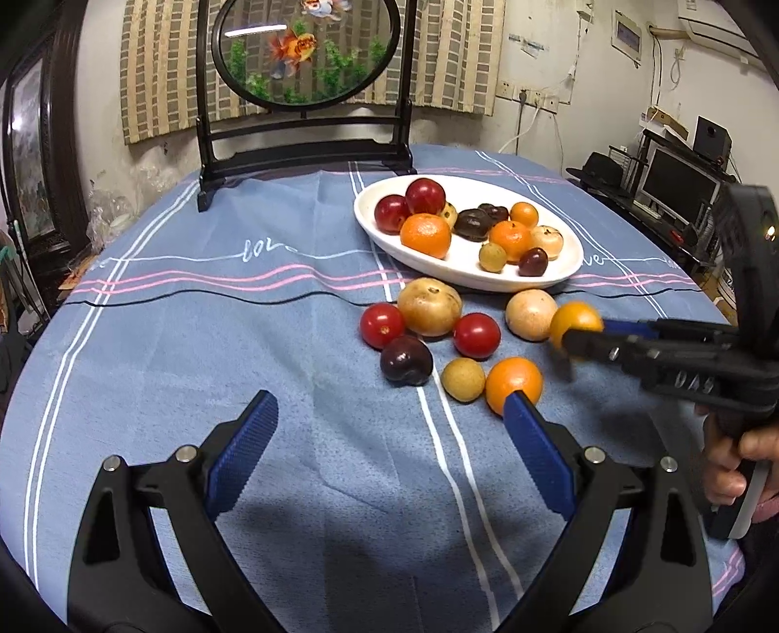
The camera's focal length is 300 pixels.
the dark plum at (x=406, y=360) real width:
32 mm
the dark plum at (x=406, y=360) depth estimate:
170 mm
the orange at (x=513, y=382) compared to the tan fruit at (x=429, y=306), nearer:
the orange
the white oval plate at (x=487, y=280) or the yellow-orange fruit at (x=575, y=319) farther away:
the white oval plate
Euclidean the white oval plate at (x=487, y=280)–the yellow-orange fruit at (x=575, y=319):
74 mm
